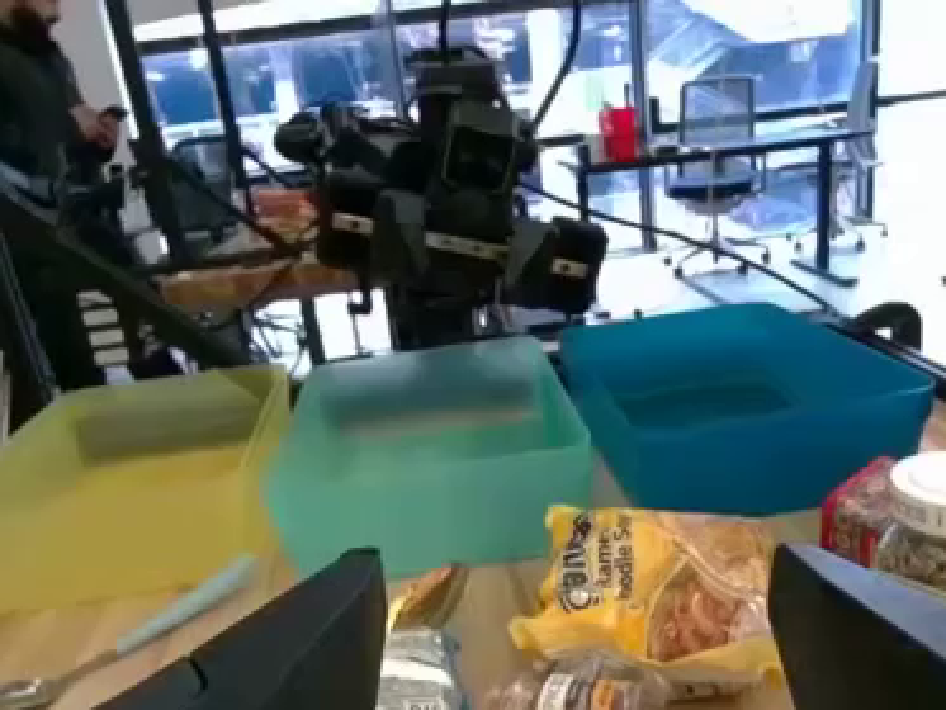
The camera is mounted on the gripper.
In end-effector coordinates, the vertical delta from the gripper's pointing axis to the spoon seen at (19,696) is 0.194 m down.
Along the tool axis, the packet seen at (655,584) sits beyond the tool tip by 0.219 m.
Measured against the claw, the packet seen at (655,584) lies right.
